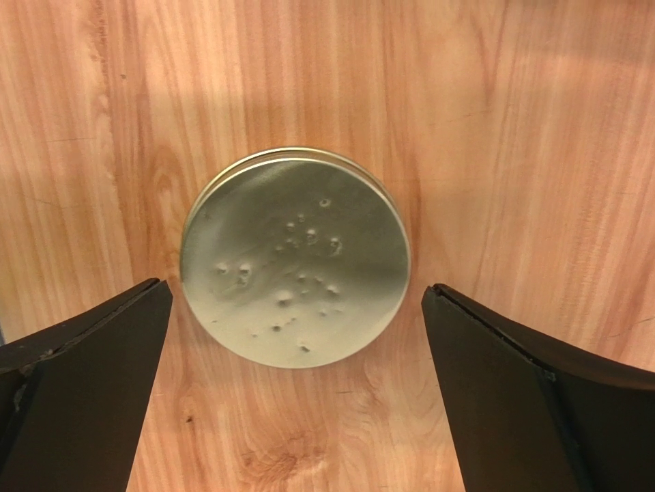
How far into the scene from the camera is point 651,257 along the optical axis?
17.9 cm

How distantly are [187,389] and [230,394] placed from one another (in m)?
0.019

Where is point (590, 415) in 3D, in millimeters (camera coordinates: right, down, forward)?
(39, 25, 68)

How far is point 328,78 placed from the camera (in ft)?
0.480

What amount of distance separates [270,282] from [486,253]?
0.084m

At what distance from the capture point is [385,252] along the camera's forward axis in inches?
6.19

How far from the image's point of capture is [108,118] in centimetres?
14.5

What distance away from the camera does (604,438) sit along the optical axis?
65 mm

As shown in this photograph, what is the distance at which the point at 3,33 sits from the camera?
5.23 inches

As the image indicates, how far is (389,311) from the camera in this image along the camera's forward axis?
16.5 centimetres

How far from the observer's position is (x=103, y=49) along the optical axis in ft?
0.450

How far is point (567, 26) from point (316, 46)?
0.267 feet

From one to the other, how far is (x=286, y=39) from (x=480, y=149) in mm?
77

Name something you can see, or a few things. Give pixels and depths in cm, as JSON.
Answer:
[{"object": "round gold lid", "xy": [296, 256], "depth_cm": 15.6}]

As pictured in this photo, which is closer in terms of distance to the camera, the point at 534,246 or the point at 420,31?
the point at 420,31

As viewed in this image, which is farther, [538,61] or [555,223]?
[555,223]

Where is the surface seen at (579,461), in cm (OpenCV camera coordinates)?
(3.9, 3.4, 7.1)

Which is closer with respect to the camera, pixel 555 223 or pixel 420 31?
pixel 420 31
